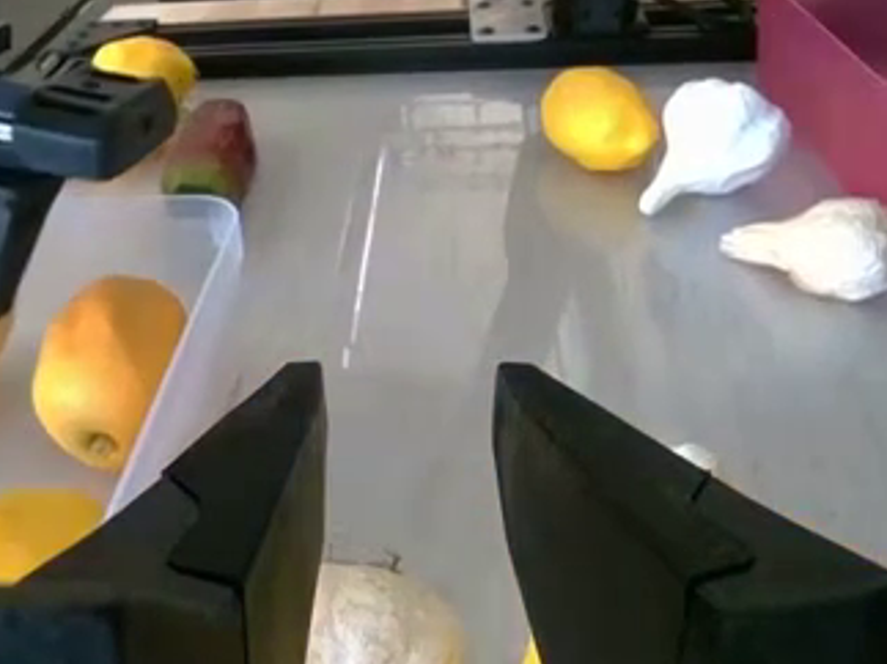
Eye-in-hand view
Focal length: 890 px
- Advance the TCP 700 mm along its approach direction: would it remain short of the garlic bulb near [726, 127]? Return JSON.
- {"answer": false}
- What's the camera's distance to the yellow lemon near [597, 119]? I need it in millimeters. Roughly is fine. Return JSON.
- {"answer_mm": 445}
- Quick one: lateral offset from the jaws to the orange fruit near [116, 330]? I need it in millimeters. Roughly is fine. Return JSON. Positive means right.
- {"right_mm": -87}
- How far left or right of the fingertips is the garlic bulb near [726, 127]? I need it in millimeters. Roughly is fine. Return JSON. Count right as positive.
- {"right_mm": 167}
- How far to the left or right of where the gripper is pointing is the yellow lemon near [597, 119]? I need it in millimeters. Roughly is fine. Return JSON. Positive means right.
- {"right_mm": 118}
- After a 80 mm push forward along its pointing axis, is the end effector still shy of the orange fruit near [116, 330]? Return JSON.
- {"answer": true}
